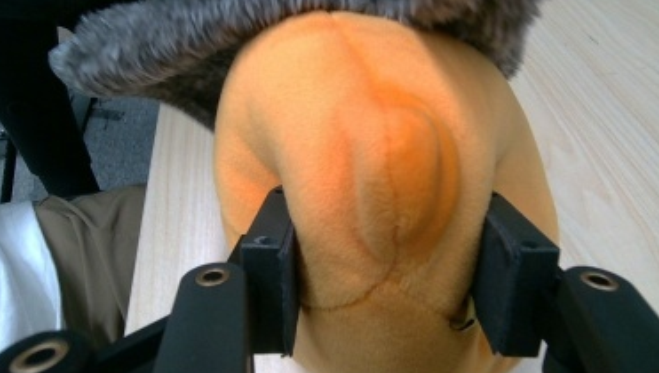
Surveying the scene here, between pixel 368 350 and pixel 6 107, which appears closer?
pixel 368 350

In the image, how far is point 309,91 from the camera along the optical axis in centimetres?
7.6

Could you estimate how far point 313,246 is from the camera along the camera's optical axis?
0.077 m

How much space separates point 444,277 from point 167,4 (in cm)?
9.8

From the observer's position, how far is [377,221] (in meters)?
0.072

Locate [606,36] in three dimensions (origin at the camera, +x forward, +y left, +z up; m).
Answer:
(0.314, -0.234, 0.127)

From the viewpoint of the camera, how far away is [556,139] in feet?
0.799

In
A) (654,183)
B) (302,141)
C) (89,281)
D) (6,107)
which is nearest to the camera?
(302,141)

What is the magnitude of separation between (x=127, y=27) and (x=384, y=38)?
75 millimetres

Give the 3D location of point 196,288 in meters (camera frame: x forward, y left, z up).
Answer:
(0.065, 0.022, -0.017)

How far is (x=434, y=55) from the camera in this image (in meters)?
0.076

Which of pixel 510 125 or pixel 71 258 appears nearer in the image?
pixel 510 125

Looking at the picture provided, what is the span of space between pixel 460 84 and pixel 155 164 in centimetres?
20.8

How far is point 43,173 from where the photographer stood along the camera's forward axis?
18.02 inches

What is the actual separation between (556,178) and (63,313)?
0.330 m

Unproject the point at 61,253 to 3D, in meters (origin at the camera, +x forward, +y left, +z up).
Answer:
(0.285, 0.194, -0.048)

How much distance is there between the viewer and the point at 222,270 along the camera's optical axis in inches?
2.74

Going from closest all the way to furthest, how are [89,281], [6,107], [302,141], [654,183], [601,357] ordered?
[601,357] → [302,141] → [654,183] → [89,281] → [6,107]

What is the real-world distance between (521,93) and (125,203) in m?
0.323

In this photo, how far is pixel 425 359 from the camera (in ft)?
0.268

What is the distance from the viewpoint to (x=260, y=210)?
8.5 centimetres

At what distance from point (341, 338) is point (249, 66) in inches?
2.44
